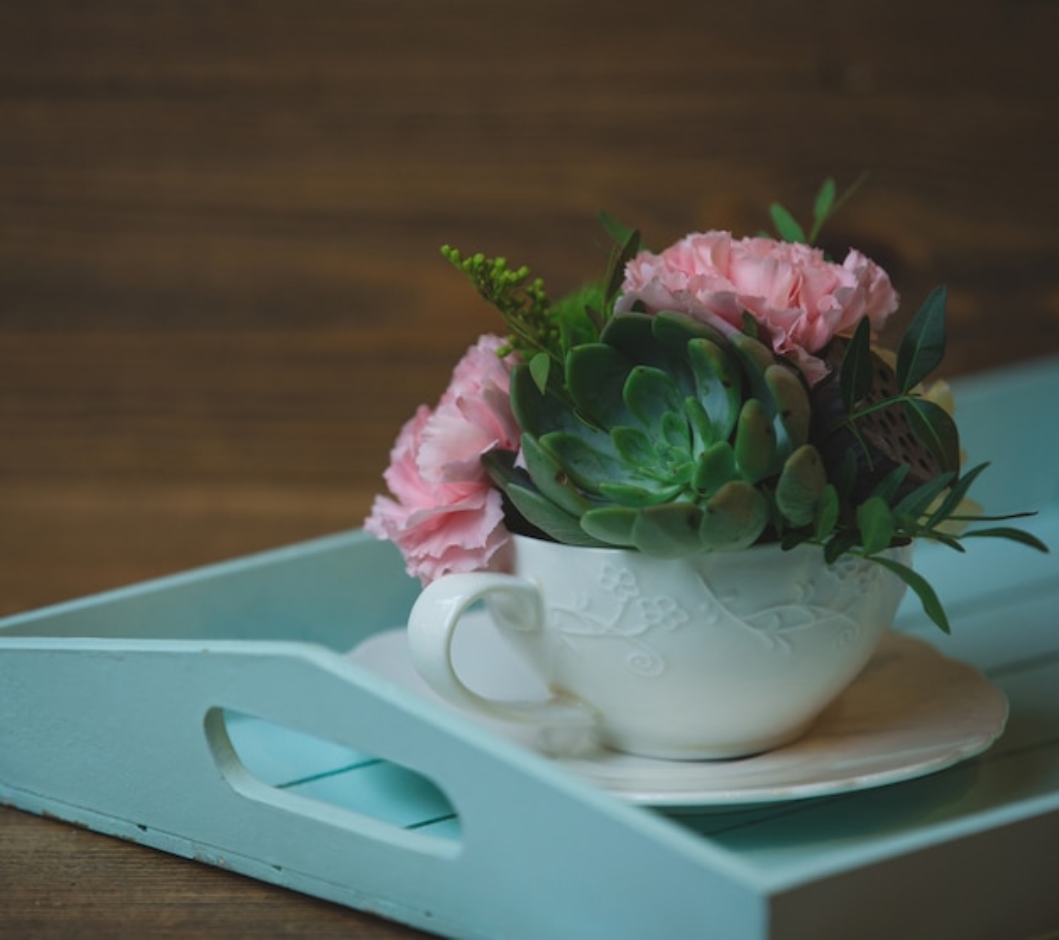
| real distance the white saucer at [823, 761] to the pink carnation at [763, 289] | 12 centimetres |
| depth at the white saucer | 64 centimetres |
| the pink carnation at [763, 289] camera depth | 62 centimetres |
| real distance the green succulent rosette at [663, 442] to the white ceramic teacup at [669, 641] | 5 centimetres |
| depth of the white ceramic teacup | 62 centimetres |
| camera-to-flower arrangement in cup distance | 60 centimetres |
